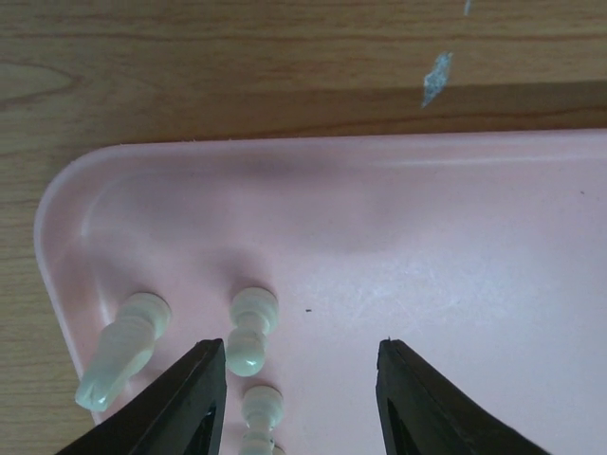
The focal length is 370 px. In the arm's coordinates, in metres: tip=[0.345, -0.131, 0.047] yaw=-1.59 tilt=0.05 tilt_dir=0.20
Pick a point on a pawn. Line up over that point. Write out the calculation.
Pawn: pixel (253, 312)
Where the gripper would land: (303, 296)
Gap right in the picture ≈ -0.015 m
Gap up in the picture ≈ 0.000 m
Picture right, in the arm's axes = (cos(yaw), sin(yaw)) = (cos(-1.59), sin(-1.59)) = (-0.019, -1.000)
Picture up, in the arm's axes = (-sin(yaw), cos(yaw)) = (1.000, -0.019)
Move = gap right × picture right + gap up × picture up = -0.015 × (-0.019, -1.000) + 0.000 × (1.000, -0.019) = (0.000, 0.015) m
Goal = tip + move = (0.345, -0.131) + (0.000, 0.015) = (0.345, -0.116) m
Distance to move = √(0.000² + 0.015²) = 0.015 m
Lined up before the move (within 0.02 m)? 0.015 < 0.02, so yes
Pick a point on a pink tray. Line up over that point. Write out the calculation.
Pink tray: pixel (458, 245)
Where the gripper would land: (303, 296)
Gap right in the picture ≈ 0.049 m
Gap up in the picture ≈ 0.019 m
Picture right, in the arm's axes = (cos(yaw), sin(yaw)) = (cos(-1.59), sin(-1.59)) = (-0.019, -1.000)
Picture up, in the arm's axes = (-sin(yaw), cos(yaw)) = (1.000, -0.019)
Move = gap right × picture right + gap up × picture up = 0.049 × (-0.019, -1.000) + 0.019 × (1.000, -0.019) = (0.018, -0.049) m
Goal = tip + move = (0.345, -0.131) + (0.018, -0.049) = (0.363, -0.180) m
Distance to move = √(0.018² + (-0.049)²) = 0.052 m
Lined up before the move (within 0.02 m)? 0.052 ≥ 0.02, so no
